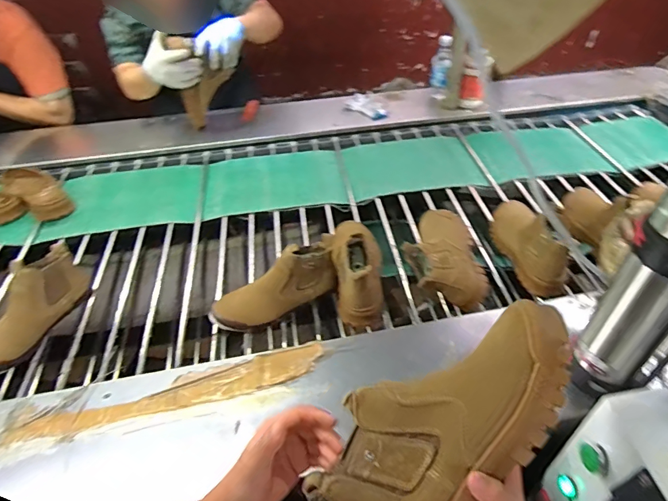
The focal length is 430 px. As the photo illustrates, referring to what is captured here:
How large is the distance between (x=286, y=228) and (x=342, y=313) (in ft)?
2.320

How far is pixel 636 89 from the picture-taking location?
4.991 ft

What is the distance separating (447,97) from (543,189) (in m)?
0.499

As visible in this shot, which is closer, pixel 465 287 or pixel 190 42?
pixel 465 287

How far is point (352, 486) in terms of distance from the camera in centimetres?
38.8

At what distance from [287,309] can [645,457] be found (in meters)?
0.650

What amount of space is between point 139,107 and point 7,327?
1.206m

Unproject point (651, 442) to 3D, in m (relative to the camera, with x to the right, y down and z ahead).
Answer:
(0.407, 0.245, 0.519)

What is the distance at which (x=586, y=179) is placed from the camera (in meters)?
1.185

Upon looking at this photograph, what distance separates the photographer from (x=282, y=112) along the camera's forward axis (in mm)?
1499

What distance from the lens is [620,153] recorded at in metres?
1.282

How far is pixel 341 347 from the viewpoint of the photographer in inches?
31.94

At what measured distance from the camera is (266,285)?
0.886m

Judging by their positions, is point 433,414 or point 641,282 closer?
point 433,414

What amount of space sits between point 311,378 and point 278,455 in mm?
321

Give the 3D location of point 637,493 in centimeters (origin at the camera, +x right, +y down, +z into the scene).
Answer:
(38.7, 30.9, 51.7)

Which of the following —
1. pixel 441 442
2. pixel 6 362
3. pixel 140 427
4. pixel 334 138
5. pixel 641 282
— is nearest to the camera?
pixel 441 442

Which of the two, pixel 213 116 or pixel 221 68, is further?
pixel 213 116

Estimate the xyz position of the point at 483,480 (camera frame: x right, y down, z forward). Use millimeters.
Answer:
(131, 200, 364)

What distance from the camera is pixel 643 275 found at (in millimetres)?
571

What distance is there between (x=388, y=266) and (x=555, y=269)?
58.3 cm

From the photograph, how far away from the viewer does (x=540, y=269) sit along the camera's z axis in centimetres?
89.6

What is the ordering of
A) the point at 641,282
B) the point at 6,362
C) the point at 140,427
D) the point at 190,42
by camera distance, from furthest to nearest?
the point at 190,42
the point at 6,362
the point at 140,427
the point at 641,282
